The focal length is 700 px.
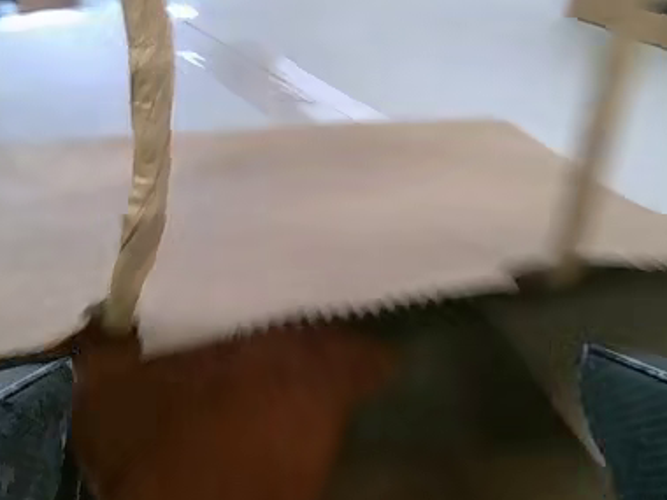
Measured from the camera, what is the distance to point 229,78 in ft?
1.45

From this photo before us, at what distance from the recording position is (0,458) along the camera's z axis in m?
0.07

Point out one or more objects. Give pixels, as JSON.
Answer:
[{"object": "orange-brown plush toy", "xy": [216, 428]}]

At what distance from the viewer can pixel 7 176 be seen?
0.29 m

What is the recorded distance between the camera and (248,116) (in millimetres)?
394

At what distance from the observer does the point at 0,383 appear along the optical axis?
78 mm

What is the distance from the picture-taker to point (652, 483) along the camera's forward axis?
8.5 cm

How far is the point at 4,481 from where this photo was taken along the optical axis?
70 mm
